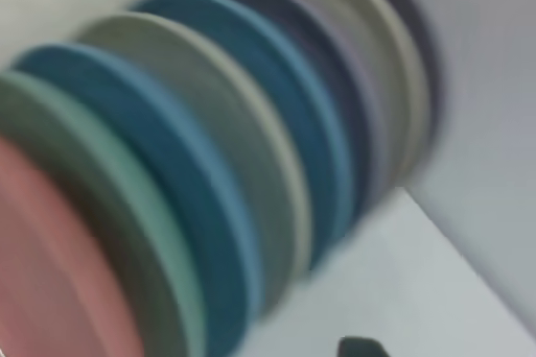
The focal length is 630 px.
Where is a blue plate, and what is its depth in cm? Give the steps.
Position in the image: (131, 100)
Opposite edges: (75, 45), (253, 320)
Span in the image = sqrt((253 - 75)**2 + (320 - 45)**2) = 328 px
True span ~ 15.2 cm
Distance = focal length * true span / span in the image = 630 * 15.2 / 328 = 29.2 cm
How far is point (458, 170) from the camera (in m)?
0.563
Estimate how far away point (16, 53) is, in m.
0.474
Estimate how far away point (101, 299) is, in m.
0.241
